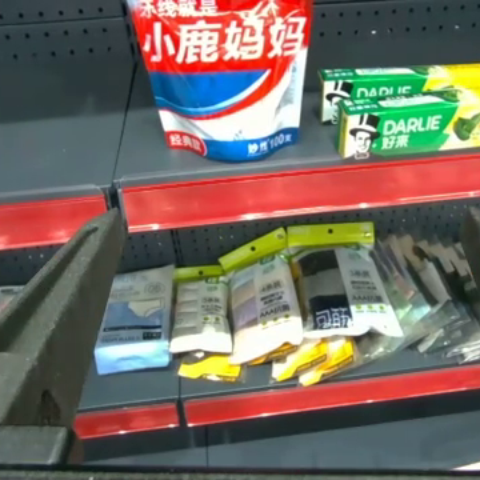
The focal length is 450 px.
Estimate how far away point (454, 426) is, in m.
1.072
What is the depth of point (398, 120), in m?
0.380
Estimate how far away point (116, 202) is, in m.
0.393
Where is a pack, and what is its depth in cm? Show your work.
Location: (223, 46)
Endpoints: (151, 80), (303, 80)
Span in pixels = 303 − 151 = 152 px
Real span ≈ 12.9 cm
Depth = focal length × real span ÷ span in pixels = 450 × 12.9 ÷ 152 = 38.2 cm
